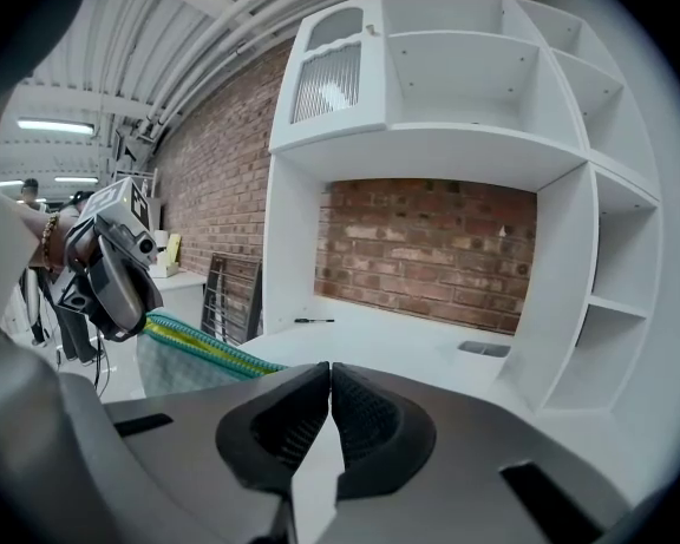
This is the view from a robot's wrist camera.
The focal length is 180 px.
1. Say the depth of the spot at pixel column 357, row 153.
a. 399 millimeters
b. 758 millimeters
a
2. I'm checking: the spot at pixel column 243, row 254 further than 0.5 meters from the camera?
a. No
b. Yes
b
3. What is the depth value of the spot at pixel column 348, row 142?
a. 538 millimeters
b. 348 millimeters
b
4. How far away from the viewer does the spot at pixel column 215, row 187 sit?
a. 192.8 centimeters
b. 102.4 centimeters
b
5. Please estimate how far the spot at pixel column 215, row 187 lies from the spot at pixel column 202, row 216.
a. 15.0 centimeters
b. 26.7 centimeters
b
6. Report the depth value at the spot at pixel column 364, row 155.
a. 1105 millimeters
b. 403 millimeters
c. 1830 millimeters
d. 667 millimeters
b
